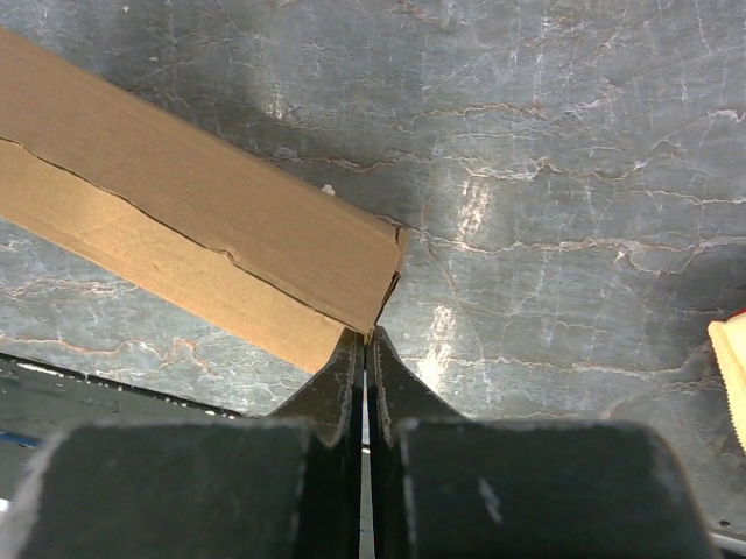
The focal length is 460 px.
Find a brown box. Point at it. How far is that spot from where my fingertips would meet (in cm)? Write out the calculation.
Where the fingertips would meet: pixel (364, 336), depth ≈ 14.9 cm
Brown box: pixel (125, 185), depth ≈ 16.0 cm
Forward = object depth - fingertip depth = 16.0 - 14.9 = 1.1 cm
Right of the fingertips ≈ -8.5 cm
Down from the fingertips ≈ -5.2 cm
Straight-line distance = sqrt(forward^2 + right^2 + down^2) = sqrt(1.1^2 + (-8.5)^2 + (-5.2)^2) = 10.0 cm
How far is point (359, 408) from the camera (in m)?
0.084
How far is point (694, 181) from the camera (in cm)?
22.3
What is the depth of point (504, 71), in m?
0.219
